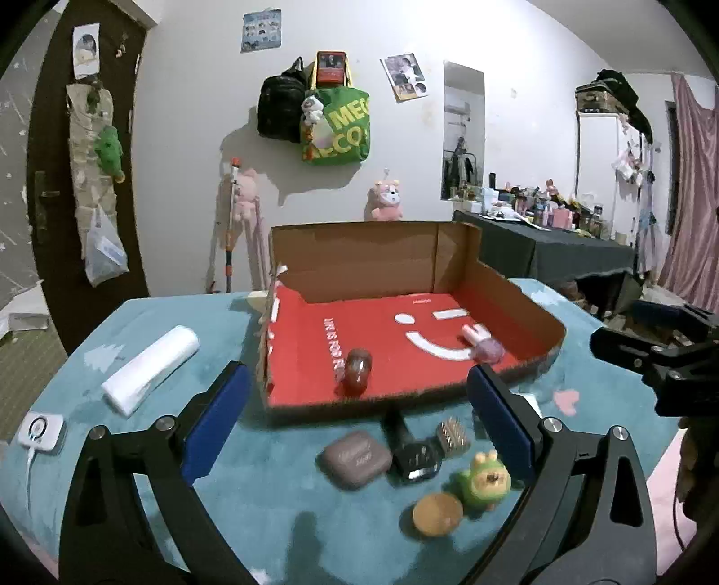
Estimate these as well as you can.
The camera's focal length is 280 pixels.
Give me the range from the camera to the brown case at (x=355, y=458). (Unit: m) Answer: roughly 0.196 m
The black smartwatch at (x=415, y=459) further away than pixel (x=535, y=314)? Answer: no
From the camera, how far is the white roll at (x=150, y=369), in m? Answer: roughly 0.254 m
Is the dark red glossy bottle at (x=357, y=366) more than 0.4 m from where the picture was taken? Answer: no
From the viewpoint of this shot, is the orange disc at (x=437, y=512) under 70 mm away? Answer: no
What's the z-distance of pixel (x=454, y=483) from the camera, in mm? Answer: roughly 182 mm
